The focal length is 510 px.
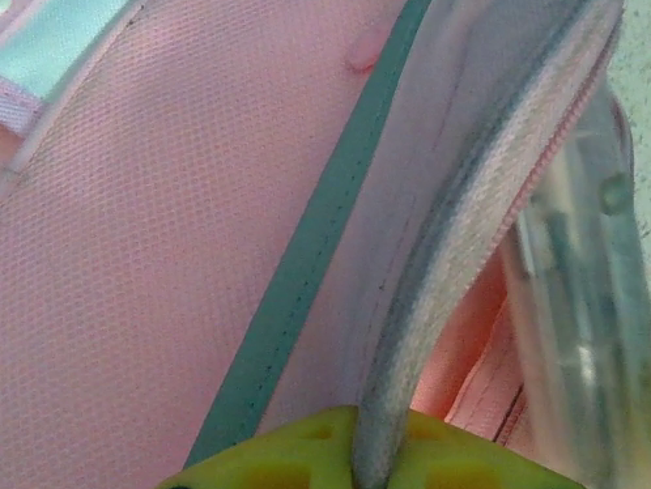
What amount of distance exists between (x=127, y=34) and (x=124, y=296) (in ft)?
0.287

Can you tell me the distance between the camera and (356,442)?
0.073 m

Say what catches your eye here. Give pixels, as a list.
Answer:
- lead case [583,328]

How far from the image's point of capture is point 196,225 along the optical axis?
16.2 centimetres

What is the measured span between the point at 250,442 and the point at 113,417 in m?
0.094

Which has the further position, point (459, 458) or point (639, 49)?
point (639, 49)

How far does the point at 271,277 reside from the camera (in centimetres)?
16.0

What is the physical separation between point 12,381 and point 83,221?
0.164ft

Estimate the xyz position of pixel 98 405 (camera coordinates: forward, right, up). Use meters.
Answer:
(0.152, -0.066, -0.047)

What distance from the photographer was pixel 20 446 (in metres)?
0.149

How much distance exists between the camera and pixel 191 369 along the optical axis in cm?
15.5

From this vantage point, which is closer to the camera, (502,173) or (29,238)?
(502,173)

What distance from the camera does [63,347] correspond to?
0.154 meters

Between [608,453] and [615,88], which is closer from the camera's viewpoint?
[608,453]

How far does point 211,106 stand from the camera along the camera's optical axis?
0.171m

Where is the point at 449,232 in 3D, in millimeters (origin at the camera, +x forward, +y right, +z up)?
(74, 18, 2)

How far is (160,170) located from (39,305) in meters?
0.053

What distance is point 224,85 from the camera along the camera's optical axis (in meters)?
0.174
